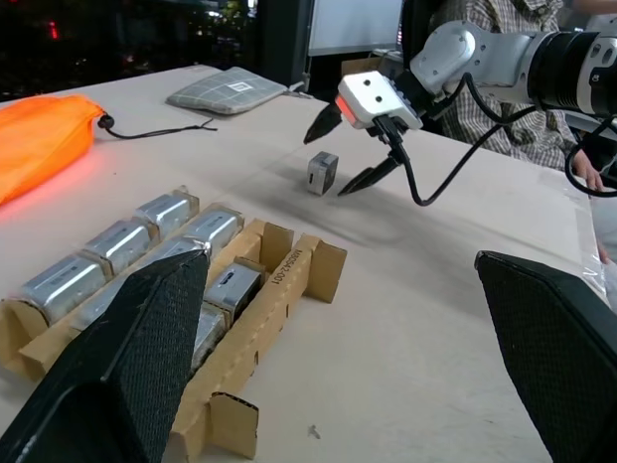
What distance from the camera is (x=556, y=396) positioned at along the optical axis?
7.0 centimetres

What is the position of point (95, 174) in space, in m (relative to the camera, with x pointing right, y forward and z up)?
(-0.227, 0.418, 0.061)

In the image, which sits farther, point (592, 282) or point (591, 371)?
point (592, 282)

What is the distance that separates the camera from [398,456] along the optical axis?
21.6 cm

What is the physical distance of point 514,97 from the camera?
34.3cm

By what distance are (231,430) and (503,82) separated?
33.9 centimetres

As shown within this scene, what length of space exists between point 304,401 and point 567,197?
496 mm

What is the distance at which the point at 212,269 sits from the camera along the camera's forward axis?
268mm

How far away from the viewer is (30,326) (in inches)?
8.58

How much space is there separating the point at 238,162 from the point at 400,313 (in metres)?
0.283

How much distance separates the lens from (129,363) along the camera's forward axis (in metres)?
0.060

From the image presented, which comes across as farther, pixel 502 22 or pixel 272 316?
pixel 502 22

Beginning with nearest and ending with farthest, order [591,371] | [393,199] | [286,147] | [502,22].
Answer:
[591,371] < [393,199] < [286,147] < [502,22]

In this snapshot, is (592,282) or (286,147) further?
(286,147)

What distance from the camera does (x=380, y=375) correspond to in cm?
25.9

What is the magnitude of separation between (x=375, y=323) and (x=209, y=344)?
0.443 feet

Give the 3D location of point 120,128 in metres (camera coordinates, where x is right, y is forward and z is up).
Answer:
(-0.250, 0.523, 0.137)

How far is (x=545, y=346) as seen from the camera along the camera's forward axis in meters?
0.073

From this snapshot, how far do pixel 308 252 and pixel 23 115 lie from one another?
1.094ft

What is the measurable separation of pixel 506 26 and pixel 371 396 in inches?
35.43

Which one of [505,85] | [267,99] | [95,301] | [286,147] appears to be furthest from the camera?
[267,99]

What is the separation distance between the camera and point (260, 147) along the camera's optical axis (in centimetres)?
53.6

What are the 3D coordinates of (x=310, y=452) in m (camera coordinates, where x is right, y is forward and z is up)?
(0.001, 0.211, -0.119)
